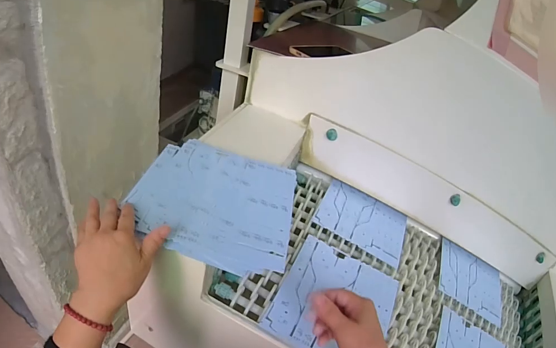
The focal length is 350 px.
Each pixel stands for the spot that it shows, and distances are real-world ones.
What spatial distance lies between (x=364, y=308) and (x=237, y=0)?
2.080 ft

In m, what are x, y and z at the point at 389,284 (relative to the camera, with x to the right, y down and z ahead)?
(0.209, 0.186, 0.573)

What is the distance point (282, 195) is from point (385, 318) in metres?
0.268

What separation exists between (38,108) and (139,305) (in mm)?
417

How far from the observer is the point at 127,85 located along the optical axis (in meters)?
0.687

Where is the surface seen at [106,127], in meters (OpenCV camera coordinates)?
(-0.371, -0.110, 0.689)

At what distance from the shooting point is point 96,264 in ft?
1.063

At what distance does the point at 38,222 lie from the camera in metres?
0.579

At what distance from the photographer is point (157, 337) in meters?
0.604

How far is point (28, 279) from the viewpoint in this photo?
2.428 ft

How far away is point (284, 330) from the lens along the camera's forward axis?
0.458 metres

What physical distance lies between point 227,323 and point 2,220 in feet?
1.909

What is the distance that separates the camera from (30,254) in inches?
24.33

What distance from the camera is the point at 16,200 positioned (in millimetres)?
504

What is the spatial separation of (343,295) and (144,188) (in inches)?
12.07

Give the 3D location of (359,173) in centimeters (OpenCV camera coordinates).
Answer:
(17.8, -0.4, 73.1)

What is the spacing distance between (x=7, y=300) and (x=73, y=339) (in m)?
1.334

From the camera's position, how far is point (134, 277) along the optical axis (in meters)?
0.336
